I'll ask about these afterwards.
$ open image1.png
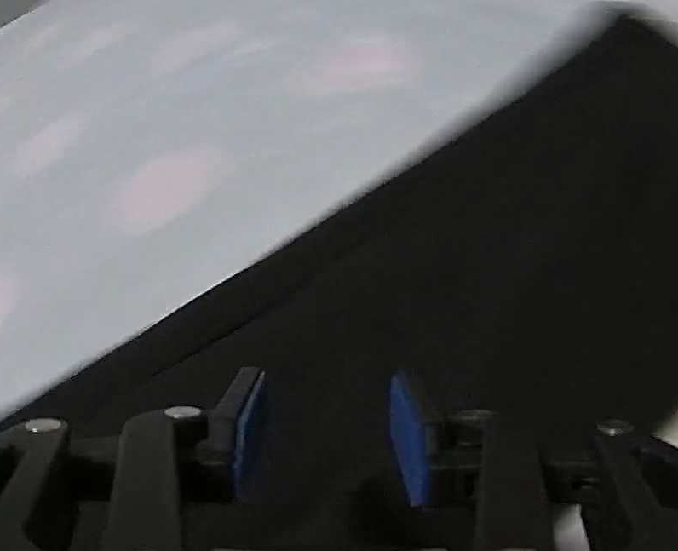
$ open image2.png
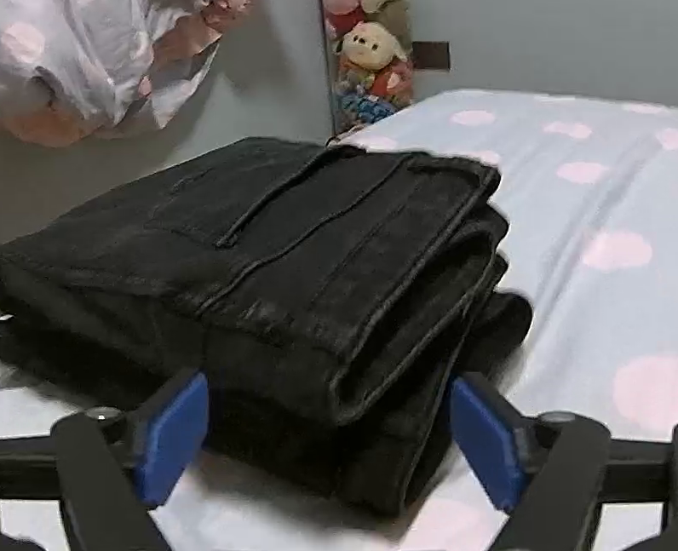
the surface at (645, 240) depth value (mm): 497
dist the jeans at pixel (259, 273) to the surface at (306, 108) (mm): 1545
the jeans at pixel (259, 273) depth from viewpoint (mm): 318
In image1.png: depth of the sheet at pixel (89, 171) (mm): 409
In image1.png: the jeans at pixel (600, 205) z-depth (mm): 257
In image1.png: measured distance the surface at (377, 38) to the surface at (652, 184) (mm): 225
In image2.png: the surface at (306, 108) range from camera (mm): 1786
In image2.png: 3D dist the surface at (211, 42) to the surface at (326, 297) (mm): 1233
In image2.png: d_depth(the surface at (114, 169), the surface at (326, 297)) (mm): 1053
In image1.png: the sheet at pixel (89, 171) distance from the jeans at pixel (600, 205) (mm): 324
